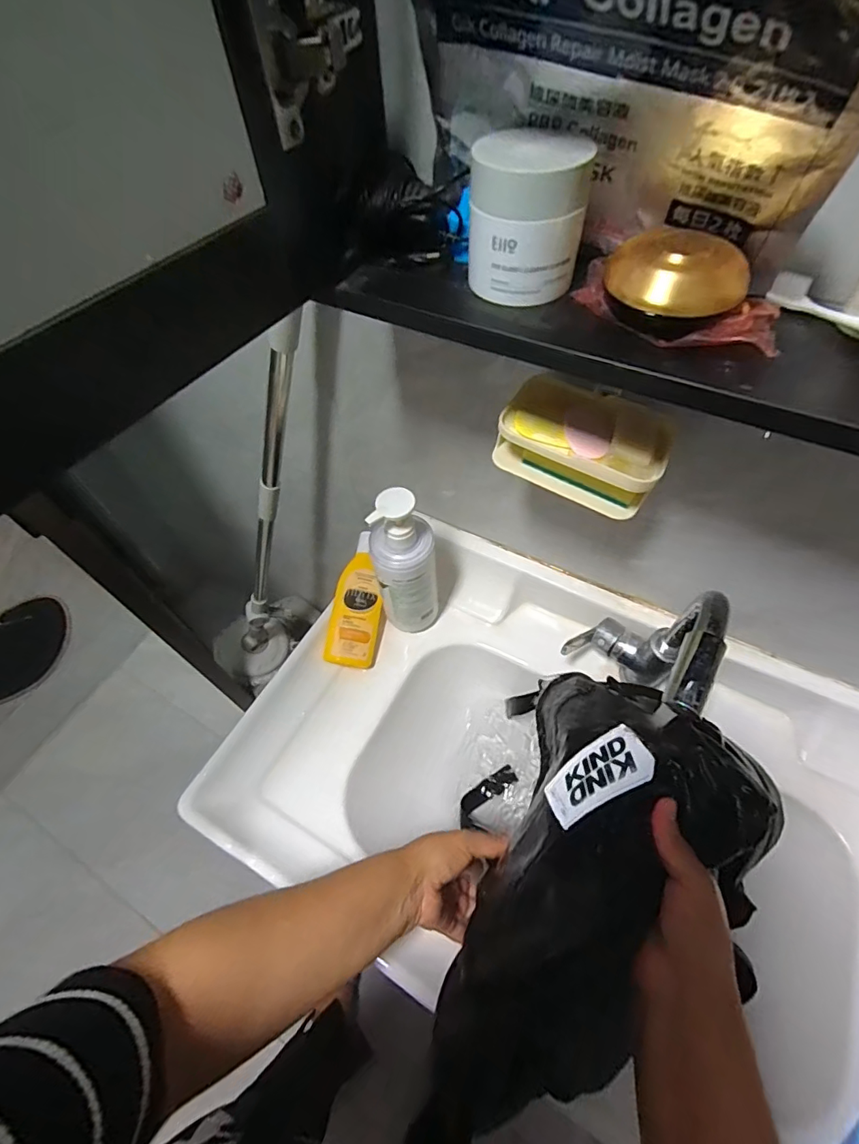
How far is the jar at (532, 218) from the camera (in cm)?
30.7
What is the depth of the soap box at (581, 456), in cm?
41.6
